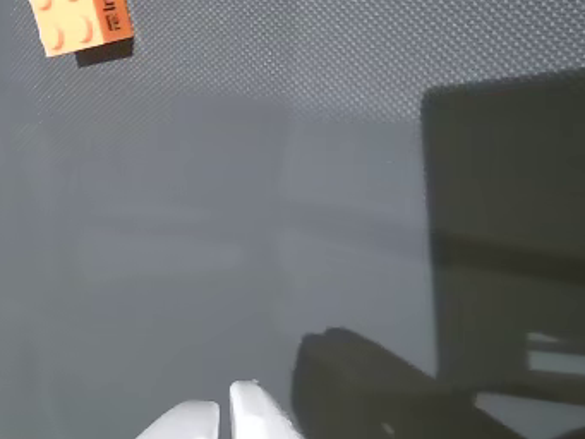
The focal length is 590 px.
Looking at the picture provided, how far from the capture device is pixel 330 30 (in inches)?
4.16

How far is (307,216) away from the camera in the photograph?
12.2 centimetres

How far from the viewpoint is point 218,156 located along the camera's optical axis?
0.413 ft

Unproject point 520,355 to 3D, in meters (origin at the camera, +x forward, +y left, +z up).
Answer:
(0.116, -0.038, -0.023)

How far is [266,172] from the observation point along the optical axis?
0.401 ft

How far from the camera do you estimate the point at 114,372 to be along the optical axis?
17.3 centimetres

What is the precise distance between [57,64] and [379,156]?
8.0 centimetres

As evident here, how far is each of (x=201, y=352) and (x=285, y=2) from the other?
0.088 metres

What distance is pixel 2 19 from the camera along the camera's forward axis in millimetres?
137

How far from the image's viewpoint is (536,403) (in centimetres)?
11.8

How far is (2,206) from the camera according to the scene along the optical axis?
167 mm

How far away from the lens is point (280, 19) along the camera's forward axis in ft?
0.355

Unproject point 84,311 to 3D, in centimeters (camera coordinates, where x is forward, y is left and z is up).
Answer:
(16.8, 6.0, -2.7)

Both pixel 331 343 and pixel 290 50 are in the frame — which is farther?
pixel 331 343

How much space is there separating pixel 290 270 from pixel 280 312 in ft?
0.038

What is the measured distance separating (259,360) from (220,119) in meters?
0.059

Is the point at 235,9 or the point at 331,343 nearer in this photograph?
the point at 235,9

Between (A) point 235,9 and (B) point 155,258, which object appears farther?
(B) point 155,258

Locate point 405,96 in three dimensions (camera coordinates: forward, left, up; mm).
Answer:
(105, -18, 21)

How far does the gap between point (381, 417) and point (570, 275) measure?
0.162ft

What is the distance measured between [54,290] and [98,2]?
0.307ft
